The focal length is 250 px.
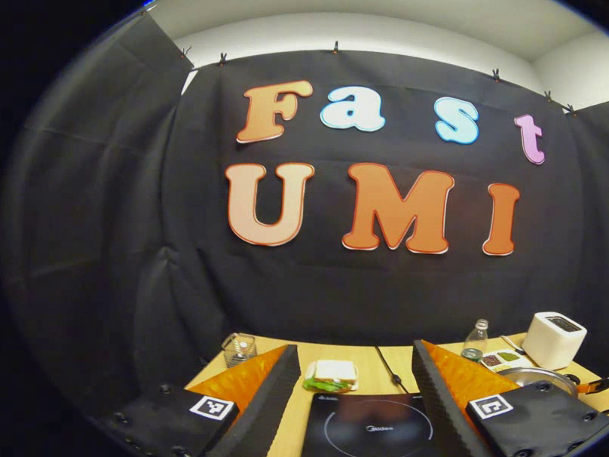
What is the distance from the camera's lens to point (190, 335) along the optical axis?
80.0 cm

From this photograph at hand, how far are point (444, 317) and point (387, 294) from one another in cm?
24.7

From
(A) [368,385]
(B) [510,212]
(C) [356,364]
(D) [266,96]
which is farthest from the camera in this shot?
(D) [266,96]

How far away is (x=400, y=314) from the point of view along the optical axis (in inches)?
27.89

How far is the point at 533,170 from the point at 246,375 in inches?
44.84

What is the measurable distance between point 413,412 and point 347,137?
86.8 centimetres

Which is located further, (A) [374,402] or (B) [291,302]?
(B) [291,302]

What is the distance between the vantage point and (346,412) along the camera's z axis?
30.6 centimetres

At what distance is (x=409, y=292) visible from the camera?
0.703 meters

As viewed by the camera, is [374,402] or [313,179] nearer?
[374,402]

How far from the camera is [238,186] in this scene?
0.803m

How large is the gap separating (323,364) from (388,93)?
39.96 inches

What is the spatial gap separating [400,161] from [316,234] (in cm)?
38.0

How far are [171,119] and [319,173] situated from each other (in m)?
0.707

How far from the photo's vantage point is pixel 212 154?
0.840 m

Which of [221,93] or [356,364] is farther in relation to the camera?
[221,93]

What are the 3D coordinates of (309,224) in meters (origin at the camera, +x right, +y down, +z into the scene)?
(0.015, -0.015, 0.753)

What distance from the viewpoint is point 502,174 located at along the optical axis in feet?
2.118

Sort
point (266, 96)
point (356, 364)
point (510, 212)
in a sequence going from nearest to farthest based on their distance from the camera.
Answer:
point (356, 364)
point (510, 212)
point (266, 96)

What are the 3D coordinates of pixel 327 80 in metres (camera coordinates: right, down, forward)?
(0.055, -0.655, 0.771)

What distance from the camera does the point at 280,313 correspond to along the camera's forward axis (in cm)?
77.2

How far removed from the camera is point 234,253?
0.805 m

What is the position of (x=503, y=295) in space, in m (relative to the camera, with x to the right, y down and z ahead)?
(0.735, 0.291, 0.645)
